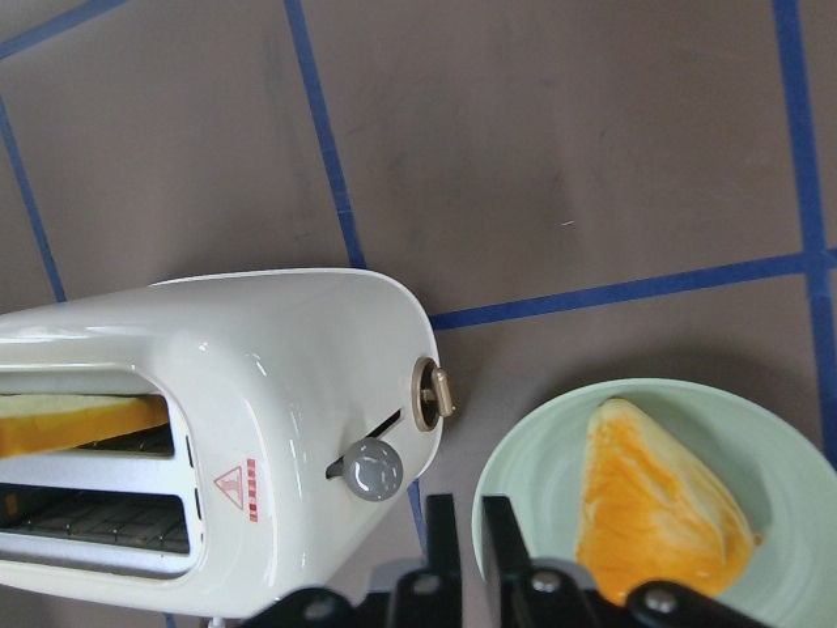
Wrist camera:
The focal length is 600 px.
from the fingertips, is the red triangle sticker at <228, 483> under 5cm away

no

